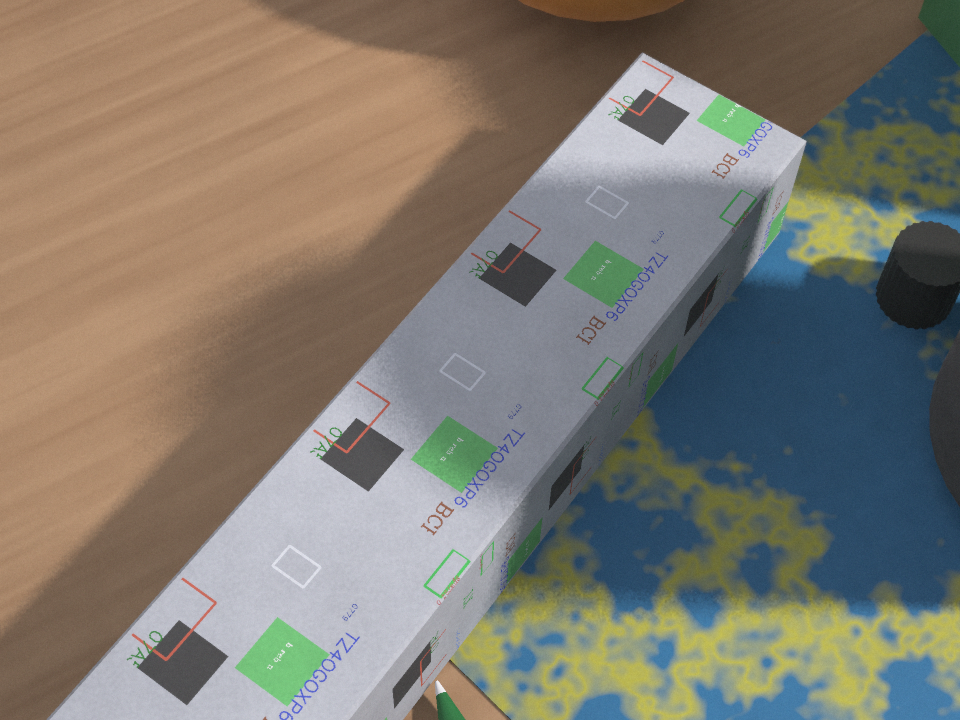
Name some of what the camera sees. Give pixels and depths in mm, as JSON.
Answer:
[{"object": "cap", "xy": [921, 275], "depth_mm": 353}]

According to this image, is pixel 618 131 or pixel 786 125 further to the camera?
pixel 786 125

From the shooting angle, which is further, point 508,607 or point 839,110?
point 839,110

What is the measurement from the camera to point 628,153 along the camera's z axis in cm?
34.6

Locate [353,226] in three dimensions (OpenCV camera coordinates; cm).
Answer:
(-3.0, -3.2, 38.0)

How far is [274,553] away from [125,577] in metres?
0.052

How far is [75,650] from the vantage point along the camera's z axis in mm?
325

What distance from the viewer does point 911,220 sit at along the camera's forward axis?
1.256 feet

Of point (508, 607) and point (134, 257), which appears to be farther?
point (134, 257)

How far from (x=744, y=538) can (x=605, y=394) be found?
50 millimetres

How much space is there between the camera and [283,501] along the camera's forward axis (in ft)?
0.992

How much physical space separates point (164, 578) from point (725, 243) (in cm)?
13.6

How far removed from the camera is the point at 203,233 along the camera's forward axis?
1.242 feet

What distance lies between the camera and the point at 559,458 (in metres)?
0.312

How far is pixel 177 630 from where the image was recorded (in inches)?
11.37

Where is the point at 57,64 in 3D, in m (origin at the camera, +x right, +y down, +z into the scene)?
(-0.106, -0.074, 0.405)

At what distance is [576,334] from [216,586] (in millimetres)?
87

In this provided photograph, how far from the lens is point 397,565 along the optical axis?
296 millimetres
